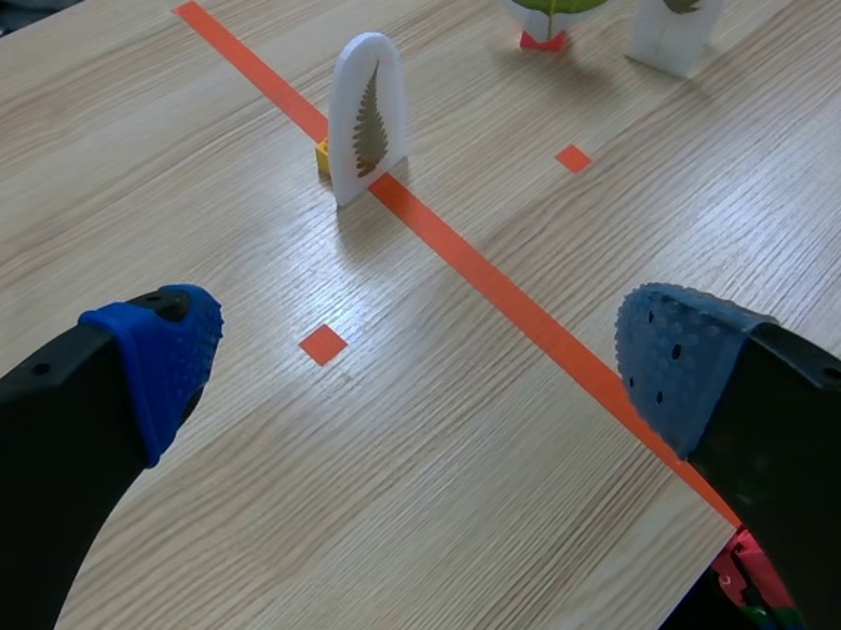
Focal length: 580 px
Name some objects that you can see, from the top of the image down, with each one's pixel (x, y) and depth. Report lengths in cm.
1. red plastic object: [557, 43]; 44.5 cm
2. green leaf cutout: [370, 138]; 35.5 cm

